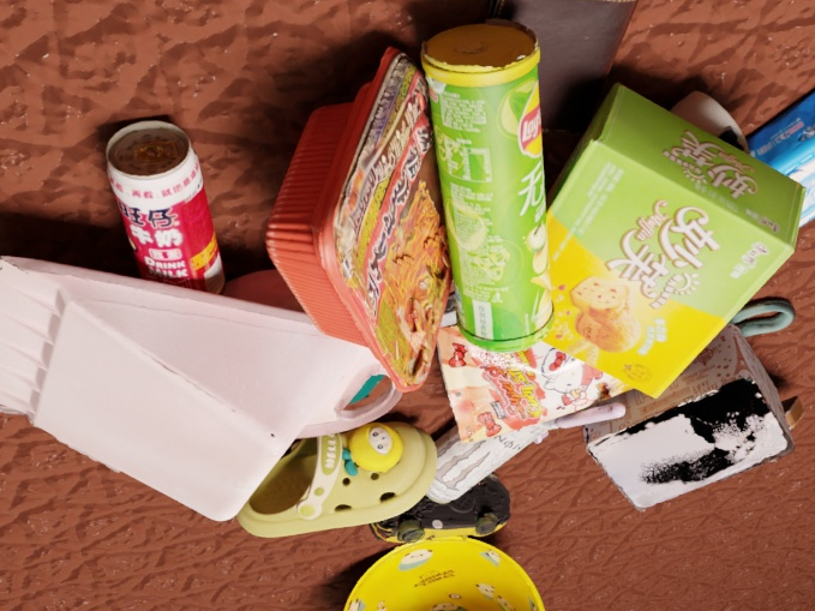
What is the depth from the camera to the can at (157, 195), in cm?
71.0
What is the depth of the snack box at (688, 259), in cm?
81.0
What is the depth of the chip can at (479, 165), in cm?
72.4
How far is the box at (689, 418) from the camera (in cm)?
111.7
